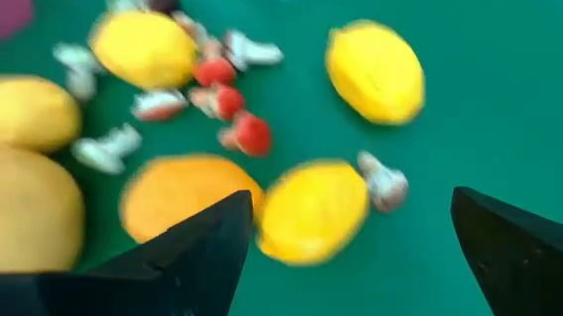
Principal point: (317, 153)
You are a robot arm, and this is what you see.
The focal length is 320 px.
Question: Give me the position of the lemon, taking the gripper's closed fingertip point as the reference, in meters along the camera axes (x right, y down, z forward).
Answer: (-0.013, 0.014, 0.078)

